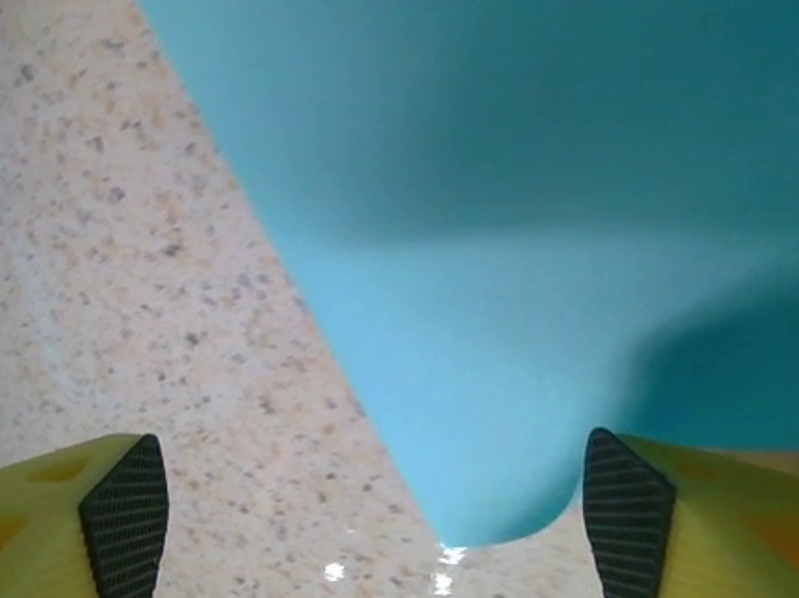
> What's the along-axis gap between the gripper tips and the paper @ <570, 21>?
1.8 centimetres
